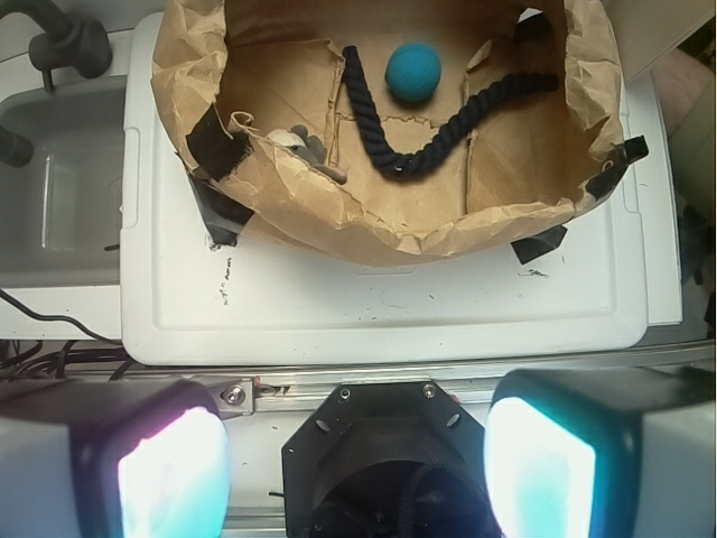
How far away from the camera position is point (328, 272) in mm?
285

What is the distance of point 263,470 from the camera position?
0.286 m

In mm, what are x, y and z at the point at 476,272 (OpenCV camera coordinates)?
(105, -1, 283)

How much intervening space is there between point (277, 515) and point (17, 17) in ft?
1.627

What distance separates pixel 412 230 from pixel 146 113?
234 mm

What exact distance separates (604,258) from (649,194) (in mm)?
71

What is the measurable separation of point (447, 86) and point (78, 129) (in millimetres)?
345

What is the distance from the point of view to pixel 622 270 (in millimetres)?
276

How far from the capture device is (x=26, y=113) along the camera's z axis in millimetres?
331

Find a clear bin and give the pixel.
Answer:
(62, 191)

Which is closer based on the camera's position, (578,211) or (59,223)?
(578,211)

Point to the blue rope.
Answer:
[424, 163]

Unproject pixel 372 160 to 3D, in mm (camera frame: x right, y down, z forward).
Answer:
(24, -86, 280)

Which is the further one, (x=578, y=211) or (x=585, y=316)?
(x=585, y=316)

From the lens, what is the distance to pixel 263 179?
173mm

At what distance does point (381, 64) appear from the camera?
291 mm

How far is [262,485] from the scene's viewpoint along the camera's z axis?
11.23 inches

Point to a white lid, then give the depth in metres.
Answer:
(381,304), 0.283 metres

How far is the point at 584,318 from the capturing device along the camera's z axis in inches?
10.83

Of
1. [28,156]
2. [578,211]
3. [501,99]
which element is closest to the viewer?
[578,211]
